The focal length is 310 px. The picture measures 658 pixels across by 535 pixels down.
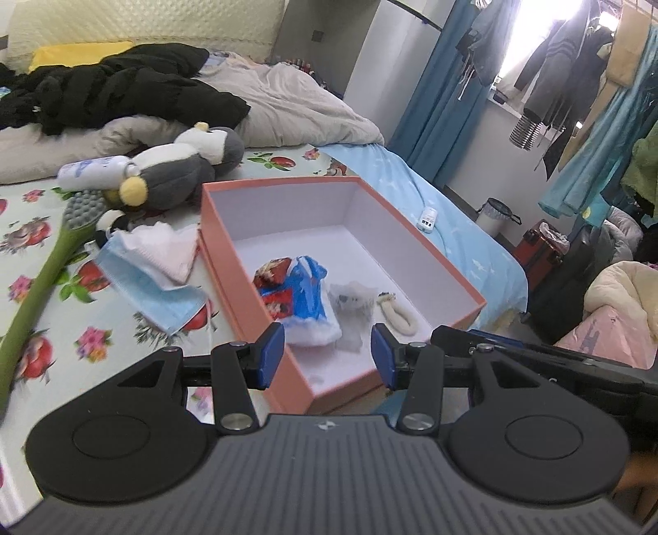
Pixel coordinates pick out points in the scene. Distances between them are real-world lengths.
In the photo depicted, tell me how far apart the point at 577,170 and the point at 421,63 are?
67.08 inches

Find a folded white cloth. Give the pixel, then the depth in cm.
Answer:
(164, 251), 40.6 cm

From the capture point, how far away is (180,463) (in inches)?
1.70

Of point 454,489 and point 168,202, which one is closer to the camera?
point 454,489

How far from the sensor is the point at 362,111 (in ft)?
7.09

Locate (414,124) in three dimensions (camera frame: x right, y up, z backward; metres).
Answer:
(0.757, 1.173, -2.450)

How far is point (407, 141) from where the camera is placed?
2.56 metres

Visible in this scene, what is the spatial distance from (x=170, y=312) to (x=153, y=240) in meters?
0.11

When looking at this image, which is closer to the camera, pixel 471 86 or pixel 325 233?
pixel 325 233

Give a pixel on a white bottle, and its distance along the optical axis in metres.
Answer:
(93, 168), 0.411 metres

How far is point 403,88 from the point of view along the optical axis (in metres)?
2.20

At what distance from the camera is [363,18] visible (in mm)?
1616

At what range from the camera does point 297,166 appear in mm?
814

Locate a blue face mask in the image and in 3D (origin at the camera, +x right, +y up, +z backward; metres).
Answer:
(151, 294), at (-0.252, -0.052, -0.388)

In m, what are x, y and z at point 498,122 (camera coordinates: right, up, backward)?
(1.341, 1.067, -1.988)

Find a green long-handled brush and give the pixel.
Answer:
(45,268)

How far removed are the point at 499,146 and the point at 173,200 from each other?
7.857 ft

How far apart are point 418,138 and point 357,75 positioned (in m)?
0.88

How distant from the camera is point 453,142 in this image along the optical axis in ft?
7.35

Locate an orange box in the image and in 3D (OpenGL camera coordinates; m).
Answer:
(230,263), at (-0.116, -0.006, -0.355)

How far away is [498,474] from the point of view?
40 mm

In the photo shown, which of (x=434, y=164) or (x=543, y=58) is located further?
(x=434, y=164)
